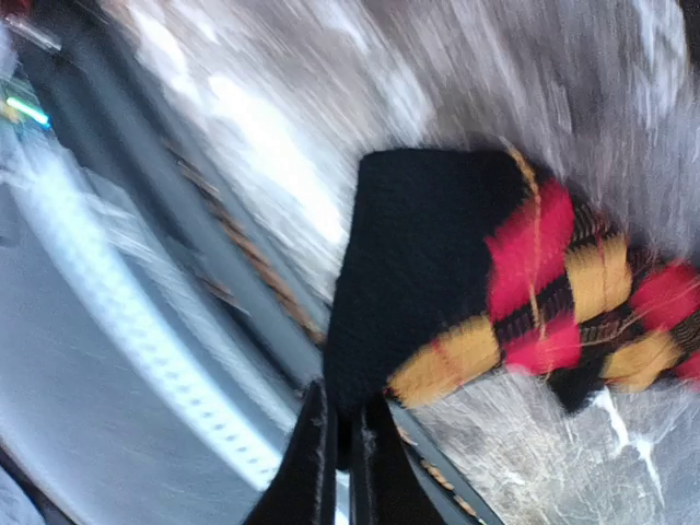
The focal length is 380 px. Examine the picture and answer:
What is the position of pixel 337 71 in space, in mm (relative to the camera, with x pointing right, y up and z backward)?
(-1, 81, -145)

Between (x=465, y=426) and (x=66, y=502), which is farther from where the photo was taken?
(x=66, y=502)

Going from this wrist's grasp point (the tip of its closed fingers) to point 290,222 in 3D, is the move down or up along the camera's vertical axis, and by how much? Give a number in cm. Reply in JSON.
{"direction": "up", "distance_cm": 4.9}

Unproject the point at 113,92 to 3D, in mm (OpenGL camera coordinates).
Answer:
(-123, 93, -164)

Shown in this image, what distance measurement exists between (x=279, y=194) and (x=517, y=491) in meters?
0.233

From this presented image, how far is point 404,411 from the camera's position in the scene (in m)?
0.189

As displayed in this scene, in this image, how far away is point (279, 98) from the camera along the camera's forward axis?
15.3 centimetres

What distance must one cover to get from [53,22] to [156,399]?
0.252 meters

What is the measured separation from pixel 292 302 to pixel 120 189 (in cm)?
11.3

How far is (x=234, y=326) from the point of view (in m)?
0.191

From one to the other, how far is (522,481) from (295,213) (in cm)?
21.3

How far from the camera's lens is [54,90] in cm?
17.1

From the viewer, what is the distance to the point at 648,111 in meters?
0.120

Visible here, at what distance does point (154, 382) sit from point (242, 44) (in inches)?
8.01

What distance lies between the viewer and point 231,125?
0.160m

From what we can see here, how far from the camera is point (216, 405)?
0.684 feet

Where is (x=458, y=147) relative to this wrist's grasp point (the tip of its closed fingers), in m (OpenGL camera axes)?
(0.048, 0.078, -0.065)

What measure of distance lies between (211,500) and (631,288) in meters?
0.313

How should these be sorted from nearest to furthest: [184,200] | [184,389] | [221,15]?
[221,15], [184,200], [184,389]

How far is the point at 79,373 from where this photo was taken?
23.3 cm

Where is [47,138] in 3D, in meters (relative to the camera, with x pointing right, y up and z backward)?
(-0.186, 0.080, -0.181)

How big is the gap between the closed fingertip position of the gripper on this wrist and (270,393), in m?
0.130

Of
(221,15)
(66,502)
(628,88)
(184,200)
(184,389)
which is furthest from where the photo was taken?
(66,502)

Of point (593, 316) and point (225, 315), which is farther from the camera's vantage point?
point (225, 315)

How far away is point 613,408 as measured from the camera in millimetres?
166

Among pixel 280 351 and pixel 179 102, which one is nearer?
pixel 179 102

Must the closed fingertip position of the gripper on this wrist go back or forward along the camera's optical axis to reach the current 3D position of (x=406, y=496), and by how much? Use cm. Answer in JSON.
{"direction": "back", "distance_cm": 3.7}
